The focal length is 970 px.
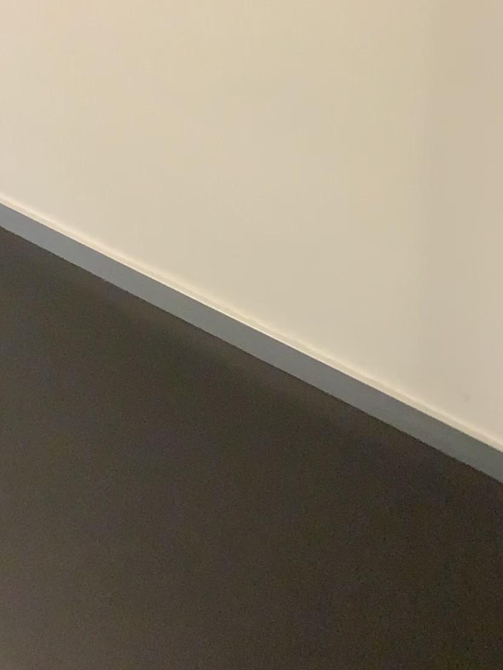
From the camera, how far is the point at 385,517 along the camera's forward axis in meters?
1.47

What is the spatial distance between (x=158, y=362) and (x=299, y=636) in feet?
1.81

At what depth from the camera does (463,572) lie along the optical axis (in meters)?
1.40

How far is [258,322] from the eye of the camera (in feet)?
5.31

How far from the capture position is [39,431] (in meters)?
1.64

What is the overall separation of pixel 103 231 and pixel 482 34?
0.93 m

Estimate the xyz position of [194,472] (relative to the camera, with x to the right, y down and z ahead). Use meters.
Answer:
(-0.09, 0.22, 1.56)

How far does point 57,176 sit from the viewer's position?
1.70m

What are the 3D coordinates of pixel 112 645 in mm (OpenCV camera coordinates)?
(-194, 434, 1390)

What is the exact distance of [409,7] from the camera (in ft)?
3.27

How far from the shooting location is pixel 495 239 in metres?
1.15

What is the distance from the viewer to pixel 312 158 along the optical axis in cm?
126

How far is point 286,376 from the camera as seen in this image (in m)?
1.64

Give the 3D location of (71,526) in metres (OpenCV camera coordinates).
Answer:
(-0.28, 0.29, 1.52)

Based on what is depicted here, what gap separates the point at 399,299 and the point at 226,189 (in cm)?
31
